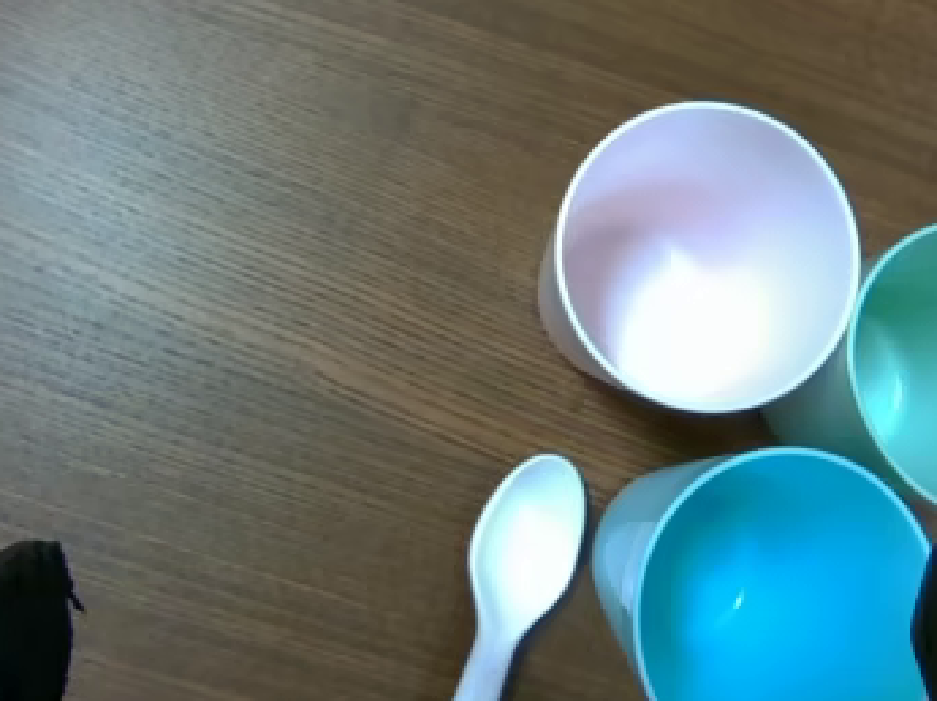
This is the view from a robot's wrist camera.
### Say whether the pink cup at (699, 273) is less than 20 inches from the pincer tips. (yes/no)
Yes

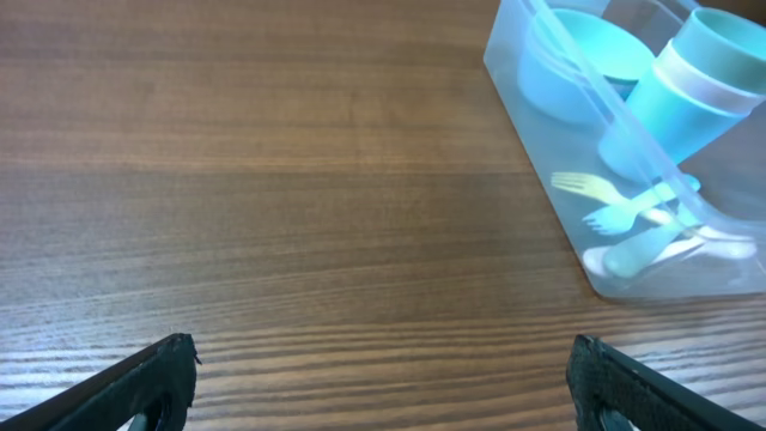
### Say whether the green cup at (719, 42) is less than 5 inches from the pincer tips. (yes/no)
No

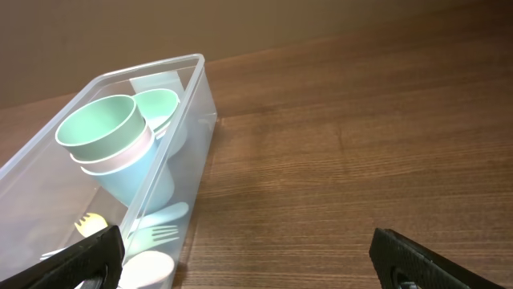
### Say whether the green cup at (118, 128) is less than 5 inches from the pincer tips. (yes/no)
No

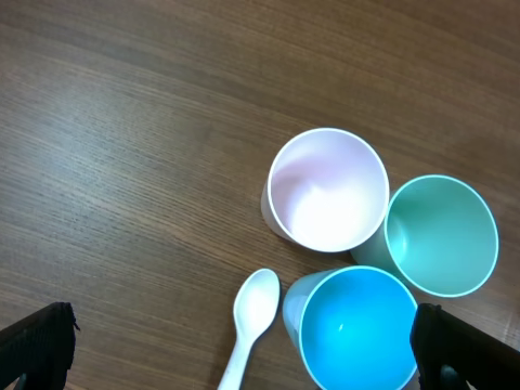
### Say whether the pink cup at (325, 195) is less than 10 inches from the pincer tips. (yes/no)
Yes

